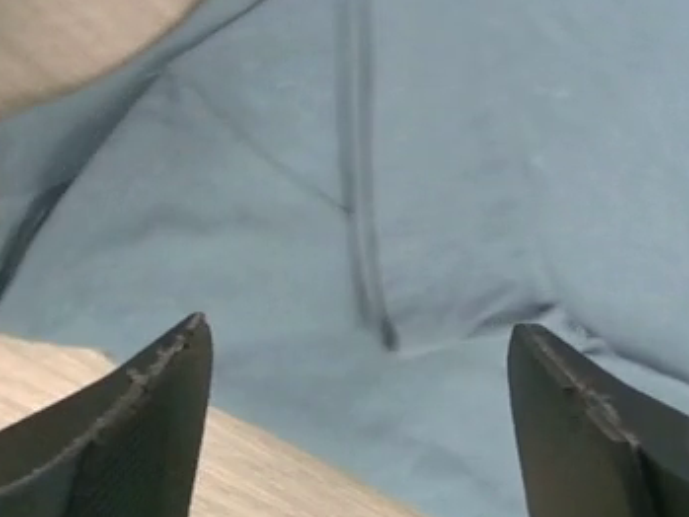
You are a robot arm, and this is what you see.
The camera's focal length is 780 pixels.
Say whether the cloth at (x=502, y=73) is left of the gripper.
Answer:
No
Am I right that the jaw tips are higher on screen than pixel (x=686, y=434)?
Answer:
Yes.
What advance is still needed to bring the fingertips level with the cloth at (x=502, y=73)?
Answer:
Estimated 18.6cm.
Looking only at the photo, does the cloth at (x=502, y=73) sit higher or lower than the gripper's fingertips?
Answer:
In the photo, the cloth at (x=502, y=73) appears higher than the gripper's fingertips.
